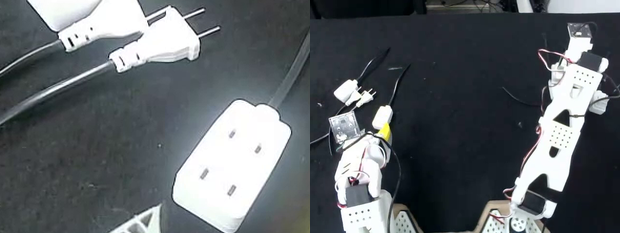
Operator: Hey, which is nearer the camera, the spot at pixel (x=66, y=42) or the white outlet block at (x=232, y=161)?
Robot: the white outlet block at (x=232, y=161)
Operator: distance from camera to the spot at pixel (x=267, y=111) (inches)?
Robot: 8 inches
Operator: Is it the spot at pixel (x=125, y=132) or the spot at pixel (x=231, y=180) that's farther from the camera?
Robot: the spot at pixel (x=125, y=132)
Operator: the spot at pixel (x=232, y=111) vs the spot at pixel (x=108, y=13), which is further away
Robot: the spot at pixel (x=108, y=13)
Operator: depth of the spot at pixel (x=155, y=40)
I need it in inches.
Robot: 9 inches
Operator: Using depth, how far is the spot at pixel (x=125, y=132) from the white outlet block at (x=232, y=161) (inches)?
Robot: 2 inches
